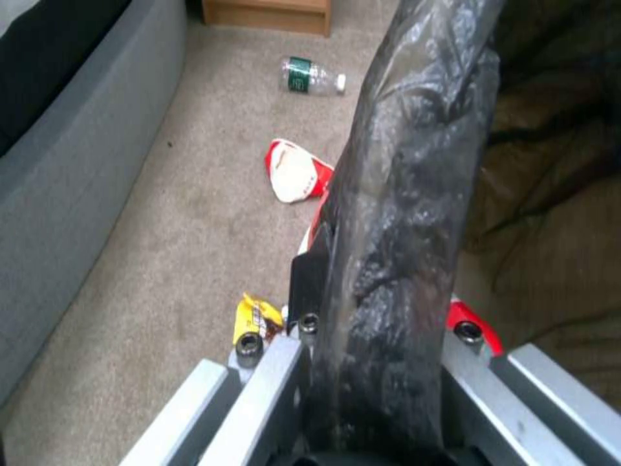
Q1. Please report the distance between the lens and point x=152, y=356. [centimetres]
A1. approximately 51.3cm

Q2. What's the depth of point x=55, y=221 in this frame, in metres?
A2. approximately 0.458m

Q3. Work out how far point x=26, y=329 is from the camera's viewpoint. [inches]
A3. approximately 17.3in

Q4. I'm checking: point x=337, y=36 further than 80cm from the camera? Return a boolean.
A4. true

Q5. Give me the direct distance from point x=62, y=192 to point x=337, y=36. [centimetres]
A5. approximately 84.0cm

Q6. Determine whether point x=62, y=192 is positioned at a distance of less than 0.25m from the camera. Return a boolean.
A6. false

